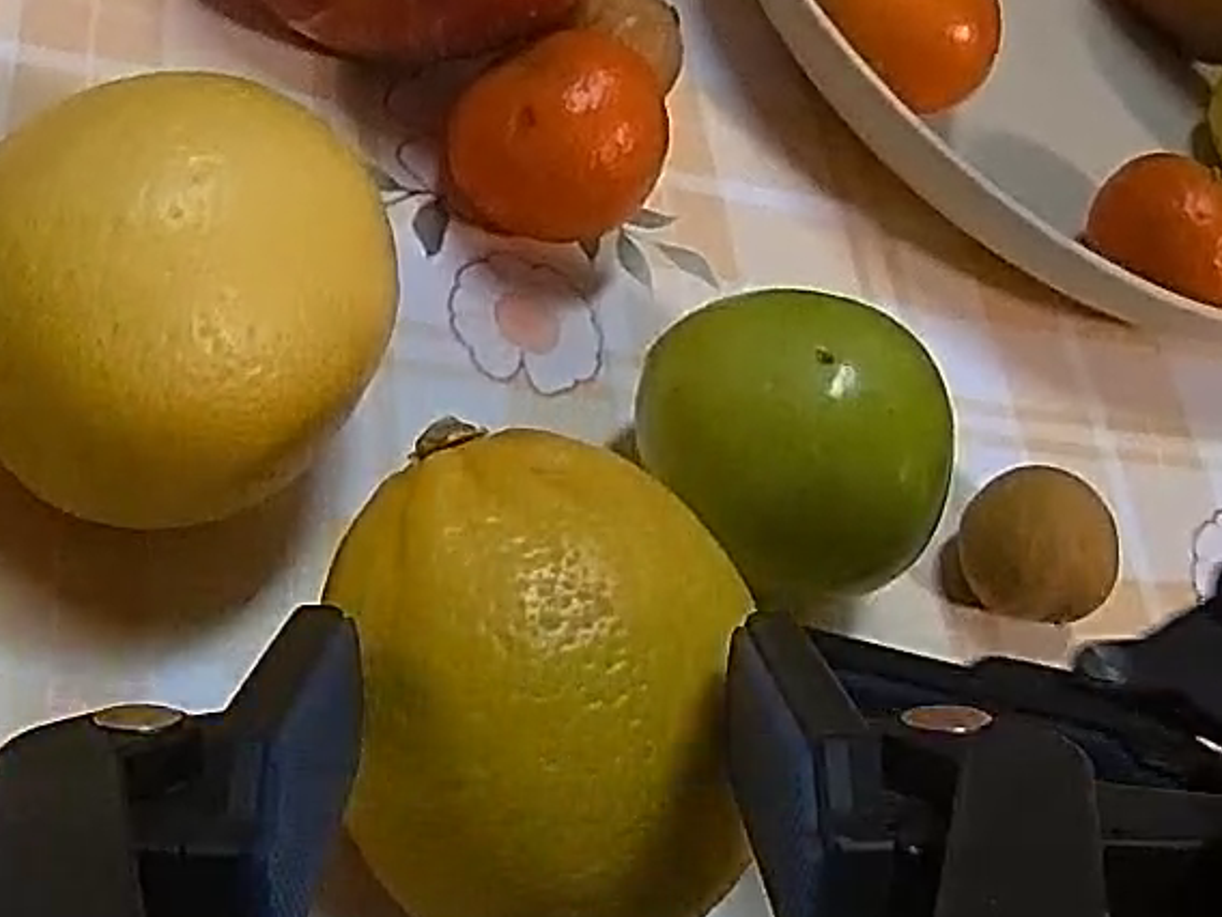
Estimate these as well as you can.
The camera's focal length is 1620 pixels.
1. To narrow the gap between the small rough brown fruit located at (1033, 543) and the mandarin located at (560, 134) by nudging only the mandarin located at (560, 134), which side of the mandarin located at (560, 134) do you touch, left or right, in the camera's view?
Left
2. If a detector's box for the small rough brown fruit located at (1033, 543) landed squarely on the mandarin located at (560, 134), is the box displaced to the right or left of where it belongs?
Left
